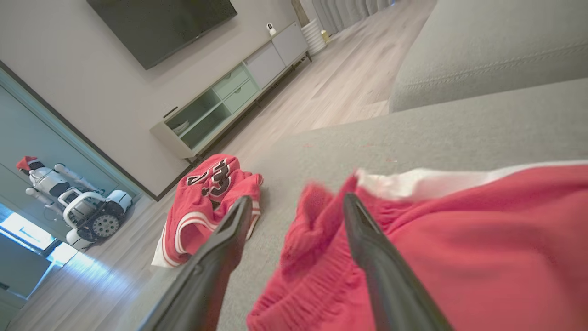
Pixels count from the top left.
- What is the direct line distance between pixel (178, 152) and pixel (63, 162)? Measure in feet. Just the number.
= 4.3
- Depth ordering question: pixel (173, 61) in front of pixel (286, 161) relative to the camera?
= no
- Can you tell how far pixel (462, 160) is from the camera? Measure in feet. Just the number.
= 0.6
- Find the distance between pixel (359, 13) and the camera. Measure in feet. Just the number.
= 10.2
- How far is it from pixel (286, 161) over to pixel (359, 13)? Measure in feet. Just the number.
= 12.2
